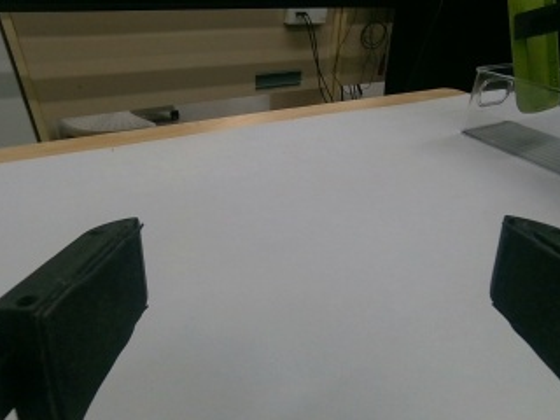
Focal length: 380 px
depth of the case at 534,53
~37.2 centimeters.
I want the one farther from the camera, the surface at 324,240 or the surface at 546,188.
The surface at 546,188.
Is the surface at 508,357 less than 32 centimeters from the camera?
Yes.
Give me the range from the camera to the surface at 331,216.
~28.7 centimeters.
From the camera, how far is the surface at 522,273?
~8.4 centimeters.
What's the range from the camera to the surface at 471,293?
~22.2 centimeters.
What's the camera depth reading for the surface at 286,177?
~33.8 centimeters.
What's the 3D distance the case at 534,53 to the surface at 324,240?
~30.3 centimeters.
